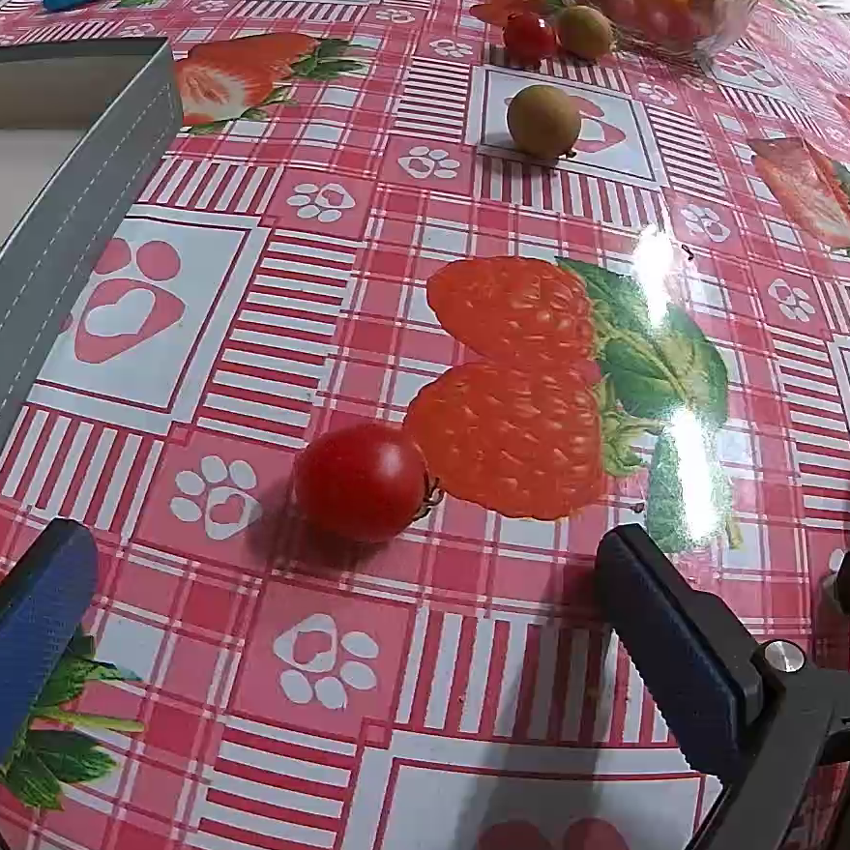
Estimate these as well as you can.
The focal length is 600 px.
**Question:** Dragging both straight at the camera, does the brown fruit at pixel 543,120 reach it before the red tomato at pixel 362,482?
**Answer:** No.

**Question:** If a push sent the brown fruit at pixel 543,120 sliding toward the red tomato at pixel 362,482, which direction would it head from the camera's viewpoint, left or right?
**Answer:** Left.

**Question:** If the red tomato at pixel 362,482 got shoved away from the brown fruit at pixel 543,120, would it move to the right from the camera's view?
**Answer:** No.

